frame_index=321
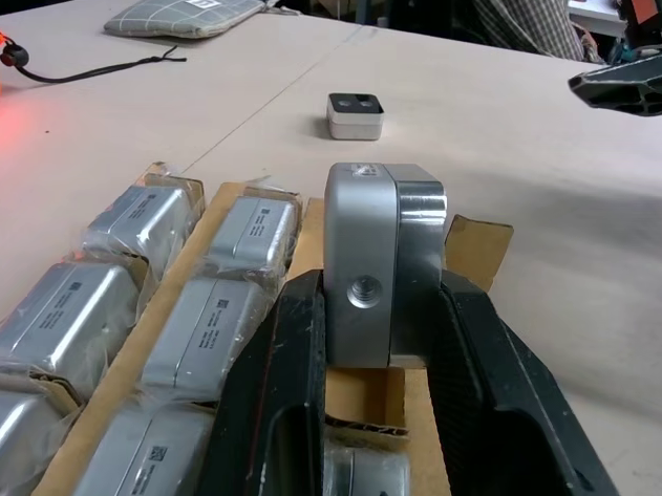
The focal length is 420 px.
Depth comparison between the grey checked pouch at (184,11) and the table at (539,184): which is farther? the grey checked pouch
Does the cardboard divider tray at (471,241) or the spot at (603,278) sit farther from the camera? the spot at (603,278)
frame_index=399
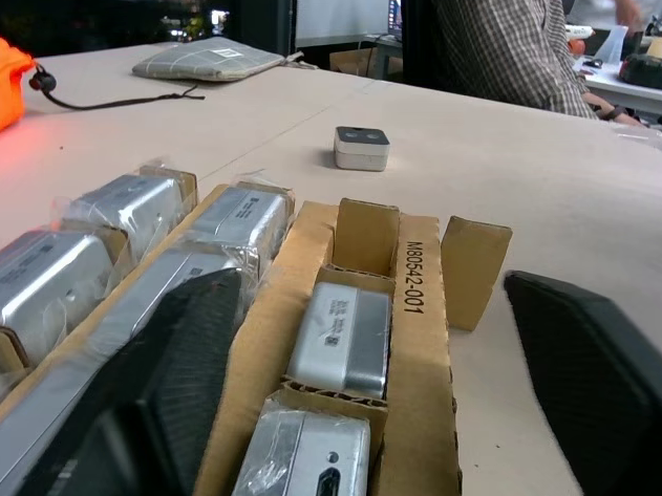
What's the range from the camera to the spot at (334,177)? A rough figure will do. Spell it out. twelve inches
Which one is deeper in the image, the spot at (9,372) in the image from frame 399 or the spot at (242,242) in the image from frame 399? the spot at (242,242) in the image from frame 399
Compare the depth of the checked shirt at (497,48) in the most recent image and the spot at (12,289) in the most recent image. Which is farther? the checked shirt at (497,48) in the most recent image
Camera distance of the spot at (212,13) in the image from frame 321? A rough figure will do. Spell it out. twenty inches
